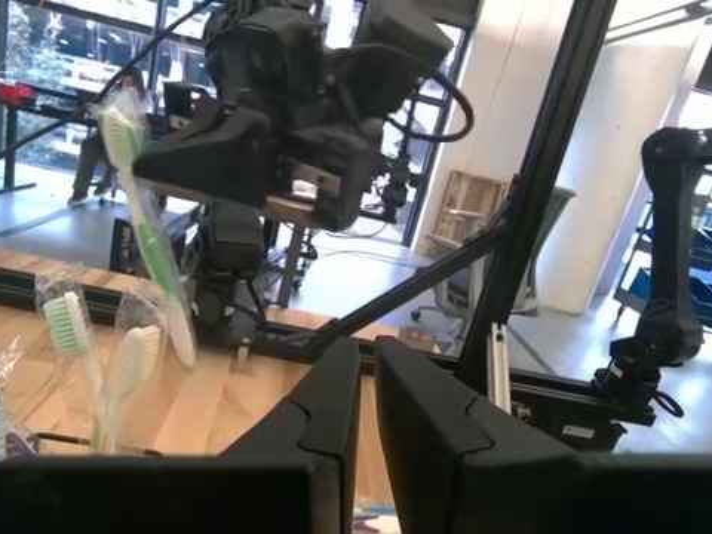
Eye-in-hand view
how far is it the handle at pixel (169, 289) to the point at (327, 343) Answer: 37.9 cm
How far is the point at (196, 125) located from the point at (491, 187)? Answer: 406.0 cm
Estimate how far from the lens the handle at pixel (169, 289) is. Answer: 27.9 cm
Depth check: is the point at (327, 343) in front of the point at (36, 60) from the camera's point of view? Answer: yes
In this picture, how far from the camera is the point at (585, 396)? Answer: 70.2 cm
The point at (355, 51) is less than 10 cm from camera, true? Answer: no
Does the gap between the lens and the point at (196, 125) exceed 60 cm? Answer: no
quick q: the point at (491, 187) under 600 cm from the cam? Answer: yes
